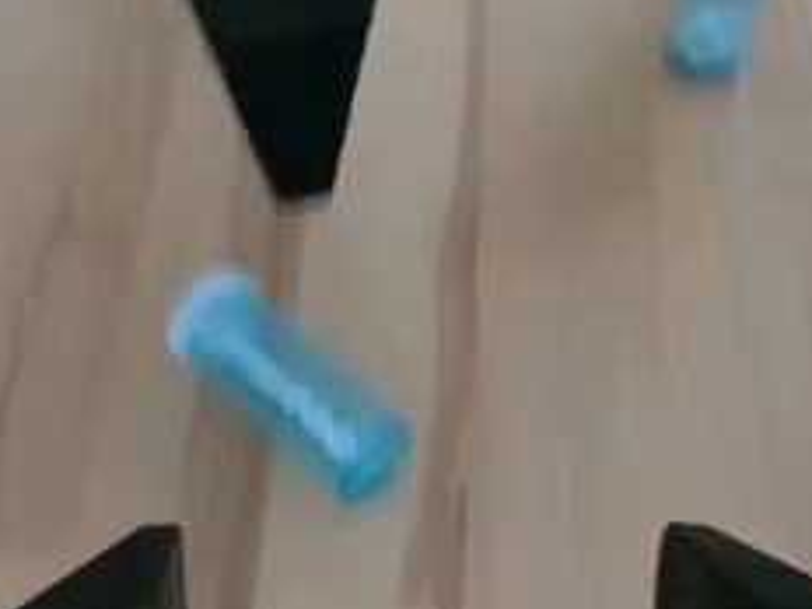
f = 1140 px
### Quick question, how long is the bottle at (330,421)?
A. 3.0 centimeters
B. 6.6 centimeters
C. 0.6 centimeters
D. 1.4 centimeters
B

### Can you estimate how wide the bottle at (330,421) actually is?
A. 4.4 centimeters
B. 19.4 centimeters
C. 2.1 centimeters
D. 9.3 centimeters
C

